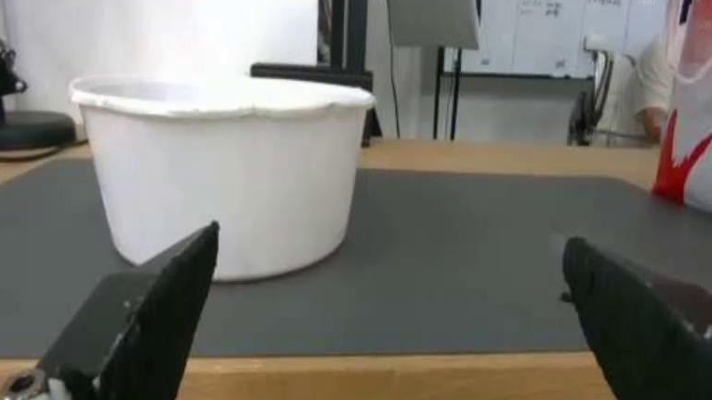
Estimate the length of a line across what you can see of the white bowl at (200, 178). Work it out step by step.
Real span ≈ 18.1 cm
Edge pixels: (98, 178), (354, 178)
Span in the image = 354 - 98 = 256 px
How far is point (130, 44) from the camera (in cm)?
80.0
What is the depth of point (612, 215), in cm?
50.0
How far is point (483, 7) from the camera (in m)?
2.88
